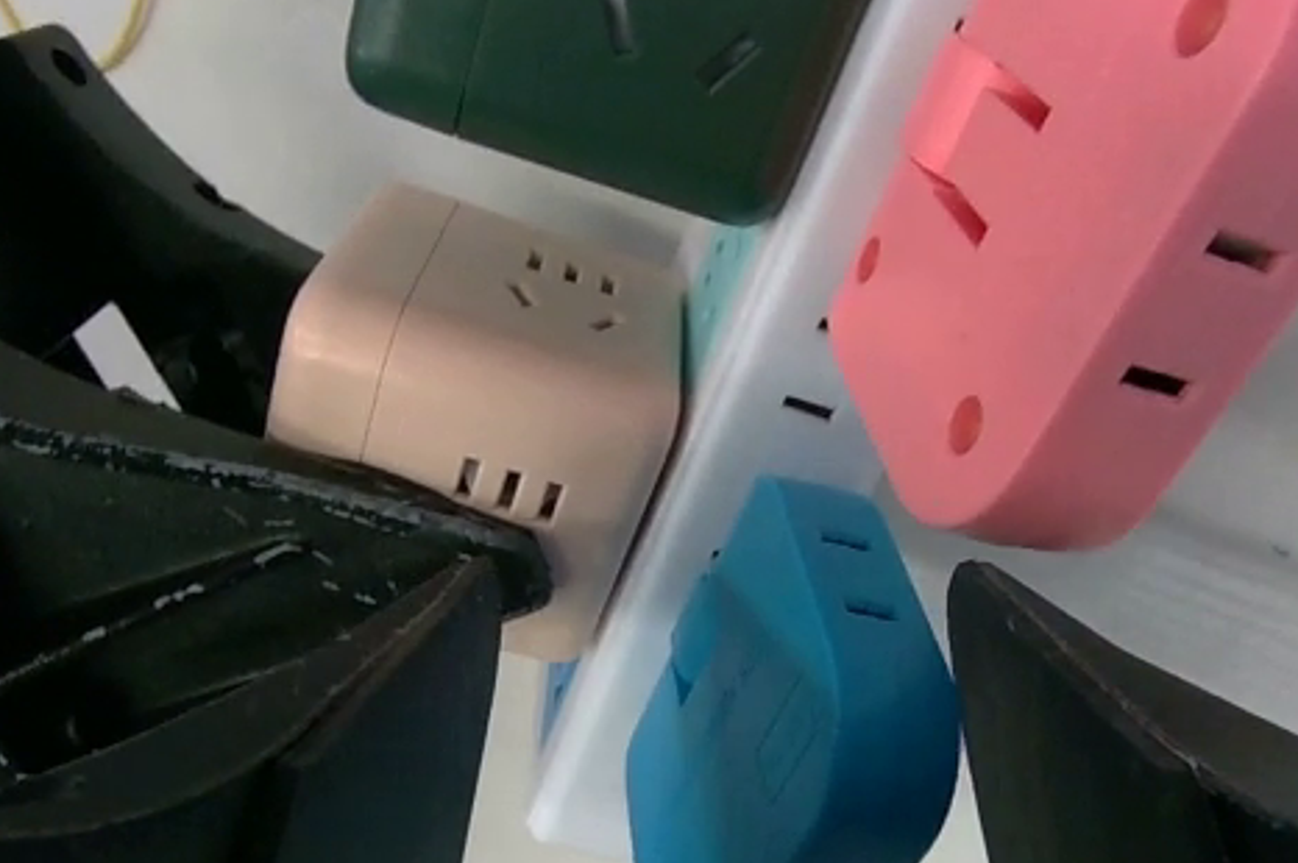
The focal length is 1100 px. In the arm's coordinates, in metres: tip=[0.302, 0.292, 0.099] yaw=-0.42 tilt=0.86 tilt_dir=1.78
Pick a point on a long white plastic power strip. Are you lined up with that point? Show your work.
Long white plastic power strip: at (770, 399)
Spot straight below the gripper: (733, 583)
Error right in the picture ≈ 0.000 m
Error up in the picture ≈ 0.025 m
Picture right, in the arm's axes = (cos(yaw), sin(yaw)) = (cos(-0.42), sin(-0.42)) = (0.913, -0.408)
Picture up, in the arm's axes = (-sin(yaw), cos(yaw)) = (0.408, 0.913)
Move = error right × picture right + error up × picture up = 0.000 × (0.913, -0.408) + 0.025 × (0.408, 0.913) = (0.010, 0.023) m
Target = tip + move = (0.302, 0.292) + (0.010, 0.023) = (0.312, 0.315) m
Length of the move = √(0.010² + 0.023²) = 0.025 m
Lined up (within 0.02 m)? 0.025 ≥ 0.02, so no
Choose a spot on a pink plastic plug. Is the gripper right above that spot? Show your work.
Pink plastic plug: at (1190, 76)
Spot straight below the gripper: (733, 583)
Error right in the picture ≈ 0.059 m
Error up in the picture ≈ 0.061 m
Picture right, in the arm's axes = (cos(yaw), sin(yaw)) = (cos(-0.42), sin(-0.42)) = (0.913, -0.408)
Picture up, in the arm's axes = (-sin(yaw), cos(yaw)) = (0.408, 0.913)
Move = error right × picture right + error up × picture up = 0.059 × (0.913, -0.408) + 0.061 × (0.408, 0.913) = (0.079, 0.032) m
Target = tip + move = (0.302, 0.292) + (0.079, 0.032) = (0.381, 0.324) m
Length of the move = √(0.079² + 0.032²) = 0.085 m
Lined up (within 0.02 m)? 0.085 ≥ 0.02, so no
